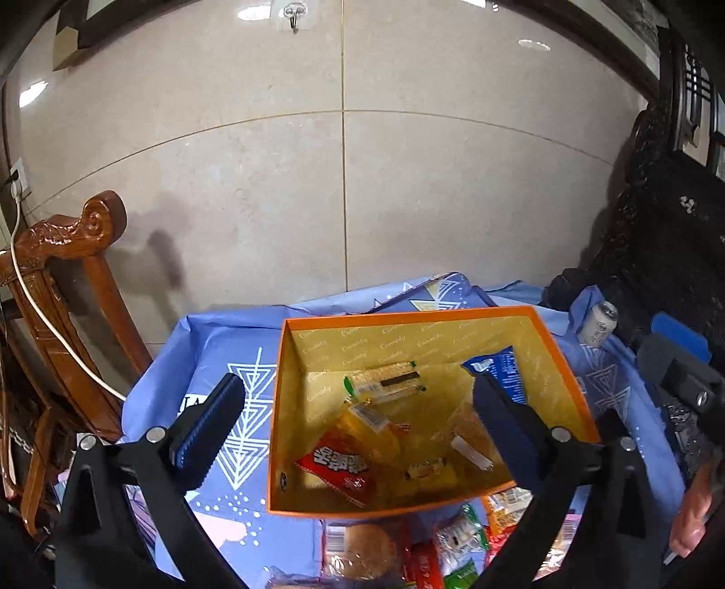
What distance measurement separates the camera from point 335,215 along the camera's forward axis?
14.84 inches

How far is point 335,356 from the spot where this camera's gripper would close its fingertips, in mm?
247

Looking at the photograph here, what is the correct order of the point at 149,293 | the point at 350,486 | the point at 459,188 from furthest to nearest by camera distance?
1. the point at 149,293
2. the point at 459,188
3. the point at 350,486

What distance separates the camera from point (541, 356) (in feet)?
1.025

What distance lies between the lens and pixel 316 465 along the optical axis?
0.275m

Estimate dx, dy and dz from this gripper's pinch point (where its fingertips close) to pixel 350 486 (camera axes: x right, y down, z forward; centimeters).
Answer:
(-0.9, 17.2, 12.6)

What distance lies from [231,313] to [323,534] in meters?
0.349

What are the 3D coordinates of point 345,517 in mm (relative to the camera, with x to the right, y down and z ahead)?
(-10, 169, 166)

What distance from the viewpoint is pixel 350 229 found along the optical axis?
0.395 metres

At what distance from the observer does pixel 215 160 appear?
297mm

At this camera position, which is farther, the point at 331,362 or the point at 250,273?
the point at 250,273

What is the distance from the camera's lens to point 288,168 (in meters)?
0.323

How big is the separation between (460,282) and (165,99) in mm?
533

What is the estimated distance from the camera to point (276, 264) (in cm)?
42.0

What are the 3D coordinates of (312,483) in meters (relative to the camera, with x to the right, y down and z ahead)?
(-0.053, 0.216, 0.272)

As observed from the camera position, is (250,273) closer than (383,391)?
No

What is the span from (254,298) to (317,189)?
22.3 centimetres

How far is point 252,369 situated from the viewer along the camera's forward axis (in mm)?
397

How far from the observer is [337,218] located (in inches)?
14.99

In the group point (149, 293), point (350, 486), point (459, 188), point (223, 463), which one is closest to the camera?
point (350, 486)

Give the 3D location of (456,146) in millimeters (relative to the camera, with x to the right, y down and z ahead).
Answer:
(133, -206, 319)

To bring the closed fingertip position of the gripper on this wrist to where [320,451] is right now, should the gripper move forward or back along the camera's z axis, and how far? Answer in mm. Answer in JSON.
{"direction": "forward", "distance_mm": 154}

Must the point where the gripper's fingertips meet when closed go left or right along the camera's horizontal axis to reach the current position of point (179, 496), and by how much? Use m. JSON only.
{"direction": "left", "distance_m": 0.041}

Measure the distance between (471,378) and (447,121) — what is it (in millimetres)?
366

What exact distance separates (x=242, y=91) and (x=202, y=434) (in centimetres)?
35.0

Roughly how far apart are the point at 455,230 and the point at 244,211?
1.044 feet

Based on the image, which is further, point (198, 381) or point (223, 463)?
point (198, 381)
